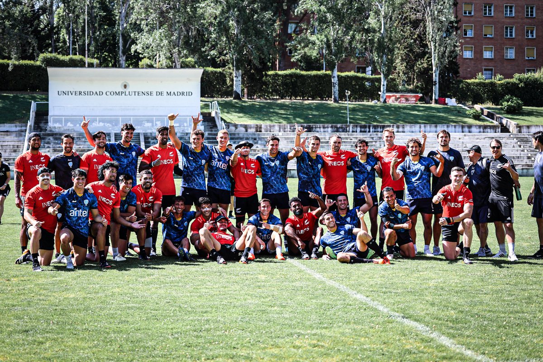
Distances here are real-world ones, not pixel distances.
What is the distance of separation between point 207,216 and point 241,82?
38.0 metres

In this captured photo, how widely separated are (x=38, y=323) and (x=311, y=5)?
126 ft

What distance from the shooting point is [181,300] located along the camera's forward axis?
6.52 m

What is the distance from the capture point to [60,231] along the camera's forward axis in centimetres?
866

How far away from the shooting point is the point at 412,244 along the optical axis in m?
9.58

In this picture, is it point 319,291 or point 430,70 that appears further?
point 430,70

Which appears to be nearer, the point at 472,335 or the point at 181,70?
the point at 472,335

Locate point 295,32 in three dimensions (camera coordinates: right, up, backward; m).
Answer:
(2.35, 14.72, -55.94)

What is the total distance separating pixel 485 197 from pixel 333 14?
33000mm

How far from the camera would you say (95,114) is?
105 feet

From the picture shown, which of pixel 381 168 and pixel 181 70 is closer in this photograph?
pixel 381 168

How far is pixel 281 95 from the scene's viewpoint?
159 ft

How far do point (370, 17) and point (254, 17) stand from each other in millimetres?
9292

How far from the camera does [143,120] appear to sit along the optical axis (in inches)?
1243

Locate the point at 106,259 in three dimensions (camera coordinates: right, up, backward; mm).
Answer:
(-2579, -1231, -8805)

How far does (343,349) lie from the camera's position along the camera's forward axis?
4938mm

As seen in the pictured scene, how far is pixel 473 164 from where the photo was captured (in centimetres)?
1003

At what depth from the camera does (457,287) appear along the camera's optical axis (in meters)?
7.26

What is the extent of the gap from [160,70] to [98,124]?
468 cm

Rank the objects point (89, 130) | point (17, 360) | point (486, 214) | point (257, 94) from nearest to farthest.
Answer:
point (17, 360), point (486, 214), point (89, 130), point (257, 94)

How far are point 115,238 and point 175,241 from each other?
1.00 metres

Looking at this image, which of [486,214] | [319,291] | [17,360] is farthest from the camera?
[486,214]

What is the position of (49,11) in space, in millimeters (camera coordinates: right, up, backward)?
(-18904, 14404, -48000)
